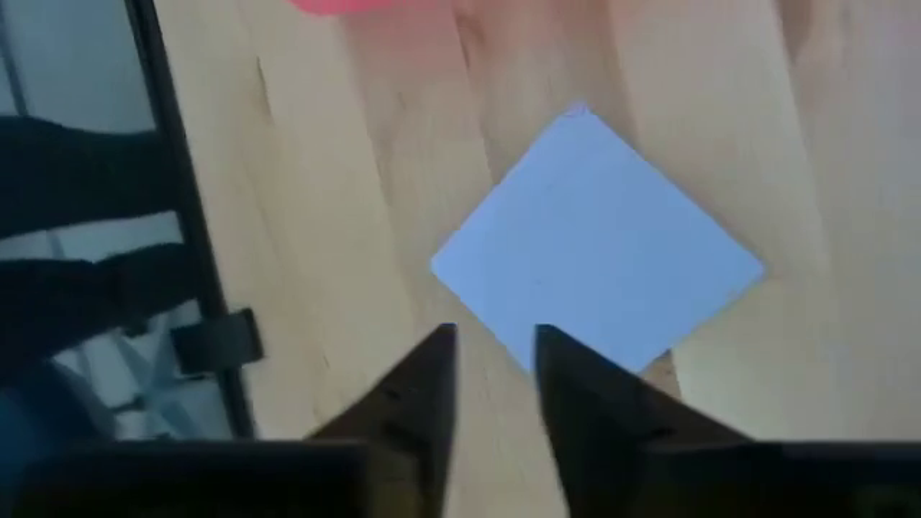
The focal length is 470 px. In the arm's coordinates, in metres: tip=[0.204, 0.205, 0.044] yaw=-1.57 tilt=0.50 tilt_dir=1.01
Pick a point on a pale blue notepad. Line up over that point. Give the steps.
Pale blue notepad: at (586, 252)
Where the gripper would land: (556, 299)
Gap right in the image ≈ 0.010 m
Gap up in the image ≈ 0.017 m
Image right, in the arm's axes = (cos(yaw), sin(yaw)) = (cos(-1.57), sin(-1.57)) = (0.001, -1.000)
Image up, in the arm's axes = (-sin(yaw), cos(yaw)) = (1.000, 0.001)
Move = gap right × image right + gap up × image up = 0.010 × (0.001, -1.000) + 0.017 × (1.000, 0.001) = (0.017, -0.010) m
Target = tip + move = (0.204, 0.205) + (0.017, -0.010) = (0.221, 0.195) m
Distance to move = √(0.017² + (-0.010)²) = 0.01972 m
Lined up to begin with (within 0.02 m)? 0.01972 < 0.02, so yes
